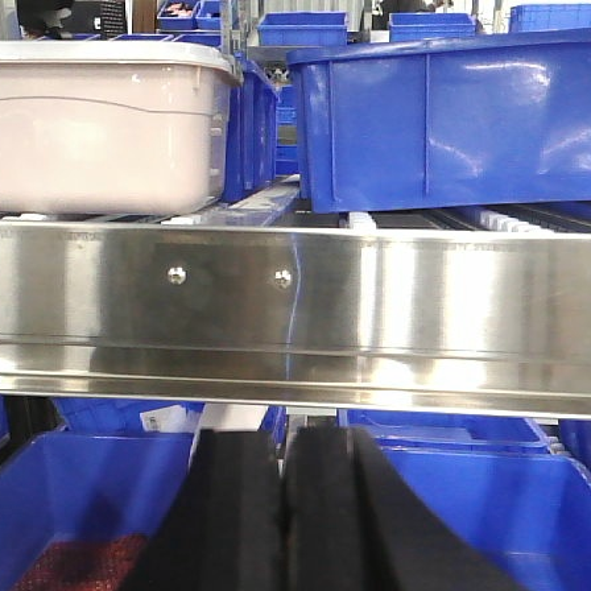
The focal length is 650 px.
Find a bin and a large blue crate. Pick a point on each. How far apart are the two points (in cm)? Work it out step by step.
Bin: pixel (71, 125), depth ≈ 59.2 cm
Large blue crate: pixel (500, 119), depth ≈ 67.0 cm
Gap across the image ≈ 41.3 cm
Depth gap = 67.0 - 59.2 = 7.8 cm
Distance = sqrt(gap across the image^2 + depth gap^2) = sqrt(41.3^2 + 7.8^2) = 42.0 cm
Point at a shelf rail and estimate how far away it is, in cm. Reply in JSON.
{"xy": [276, 304], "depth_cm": 35.4}
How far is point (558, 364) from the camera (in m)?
0.351
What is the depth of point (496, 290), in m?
0.340
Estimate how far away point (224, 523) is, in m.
0.087
